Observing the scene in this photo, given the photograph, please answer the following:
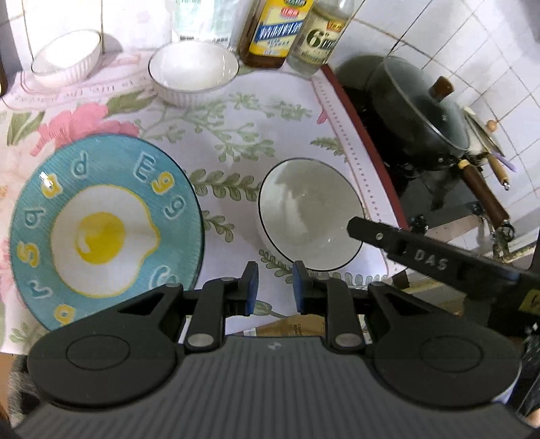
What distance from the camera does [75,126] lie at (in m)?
0.25

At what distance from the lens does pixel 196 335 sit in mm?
61

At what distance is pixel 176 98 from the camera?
0.27 m

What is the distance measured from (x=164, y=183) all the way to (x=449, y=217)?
0.71 metres

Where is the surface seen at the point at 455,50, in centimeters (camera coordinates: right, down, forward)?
(52.5, -44.7, 46.8)

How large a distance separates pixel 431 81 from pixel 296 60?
0.30 metres

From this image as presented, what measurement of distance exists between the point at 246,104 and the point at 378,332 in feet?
1.16

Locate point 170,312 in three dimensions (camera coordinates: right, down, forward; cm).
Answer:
(-3.4, 3.5, 7.4)

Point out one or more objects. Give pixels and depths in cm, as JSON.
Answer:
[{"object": "floral-clothed bench", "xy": [236, 134], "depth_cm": 32.6}]

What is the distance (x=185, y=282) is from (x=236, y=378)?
164 millimetres

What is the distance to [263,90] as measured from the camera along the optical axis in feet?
1.26

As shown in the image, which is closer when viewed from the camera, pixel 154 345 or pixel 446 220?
pixel 154 345

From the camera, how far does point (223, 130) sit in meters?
0.32

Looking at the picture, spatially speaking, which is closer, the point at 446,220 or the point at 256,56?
the point at 256,56

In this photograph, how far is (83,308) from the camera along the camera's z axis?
16.3 cm

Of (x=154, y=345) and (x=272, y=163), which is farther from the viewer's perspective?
(x=272, y=163)

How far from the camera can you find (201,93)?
0.26 metres

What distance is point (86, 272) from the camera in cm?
18.4
